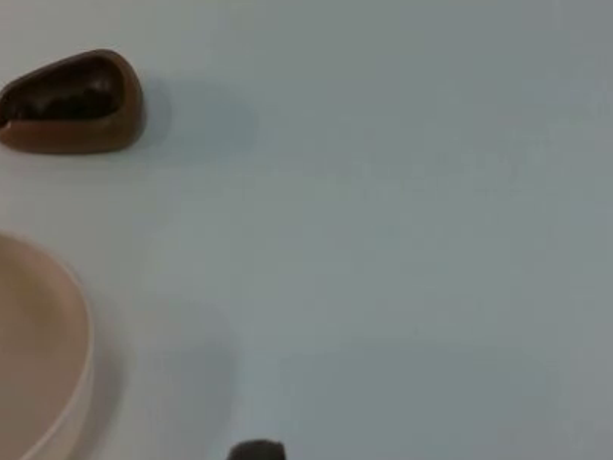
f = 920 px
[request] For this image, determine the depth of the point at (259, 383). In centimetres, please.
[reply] 45.1 centimetres.
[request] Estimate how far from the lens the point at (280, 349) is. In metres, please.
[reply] 0.464 metres.
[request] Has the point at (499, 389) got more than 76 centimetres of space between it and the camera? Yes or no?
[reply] No.
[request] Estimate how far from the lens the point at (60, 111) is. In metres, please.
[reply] 0.570 metres.
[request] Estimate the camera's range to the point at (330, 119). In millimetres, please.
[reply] 578 millimetres.
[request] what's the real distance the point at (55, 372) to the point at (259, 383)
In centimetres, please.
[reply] 9.9 centimetres.
